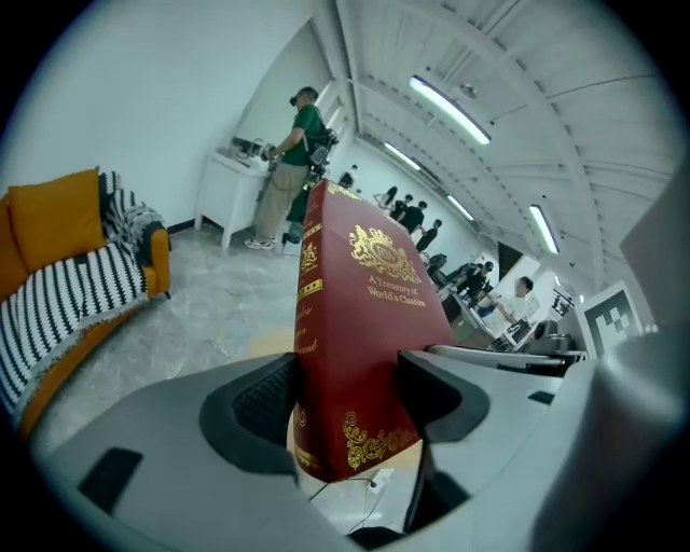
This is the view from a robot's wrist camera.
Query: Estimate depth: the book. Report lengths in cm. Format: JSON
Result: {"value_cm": 9}
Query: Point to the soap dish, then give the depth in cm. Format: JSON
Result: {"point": null, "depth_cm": null}
